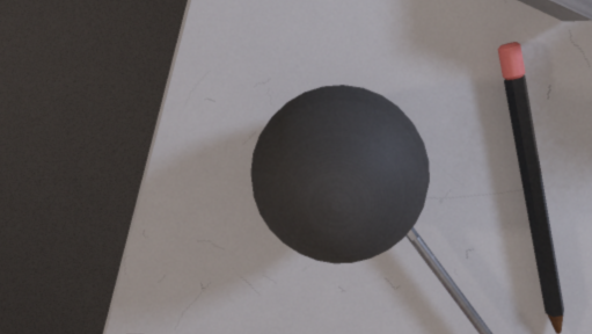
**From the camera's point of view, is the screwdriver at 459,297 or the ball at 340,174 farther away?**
The screwdriver, it's more distant.

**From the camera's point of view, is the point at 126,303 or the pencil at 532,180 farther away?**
The point at 126,303, it's more distant.

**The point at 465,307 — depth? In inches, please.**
That's 7.0 in.

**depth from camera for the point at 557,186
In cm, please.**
It's 17.1 cm away.

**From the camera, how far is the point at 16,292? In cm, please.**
It's 119.5 cm away.

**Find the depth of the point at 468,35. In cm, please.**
Maybe 15.9 cm.

